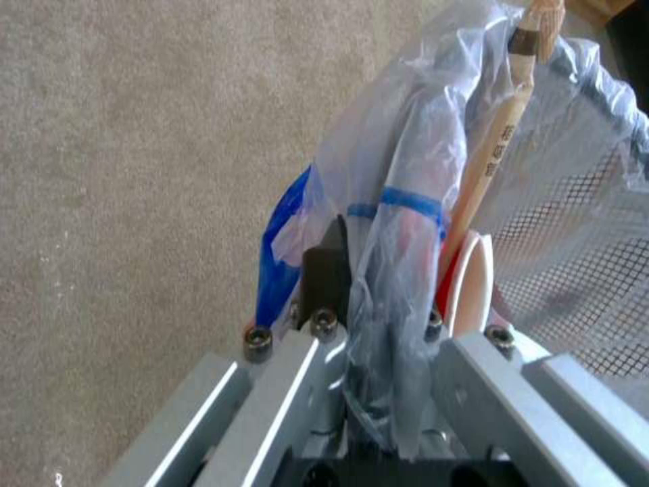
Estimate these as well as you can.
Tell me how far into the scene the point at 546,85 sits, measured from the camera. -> I'd estimate 5 in.
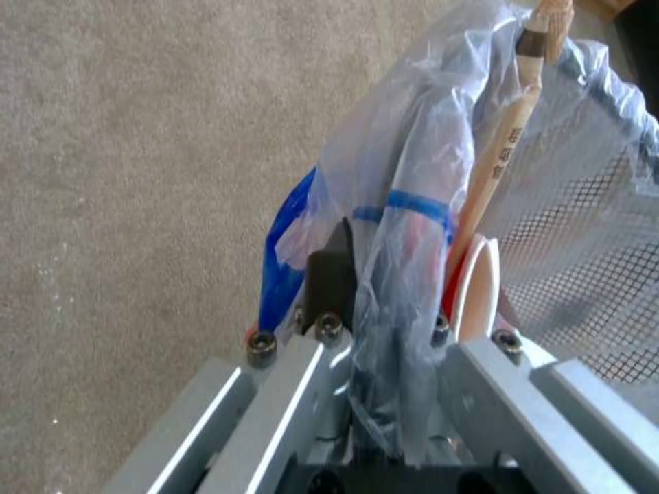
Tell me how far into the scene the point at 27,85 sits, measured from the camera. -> I'd estimate 15 in.
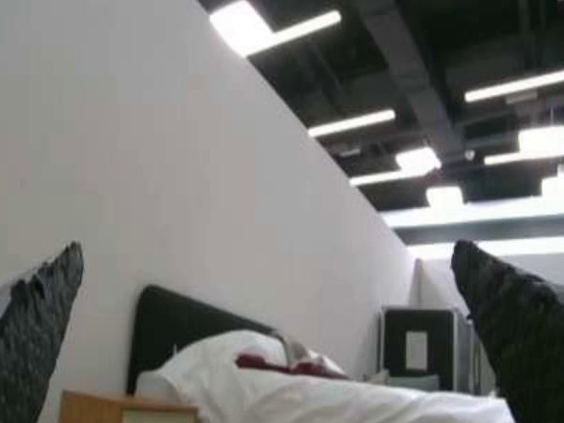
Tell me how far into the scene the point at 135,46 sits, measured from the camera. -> I'd estimate 85 in.
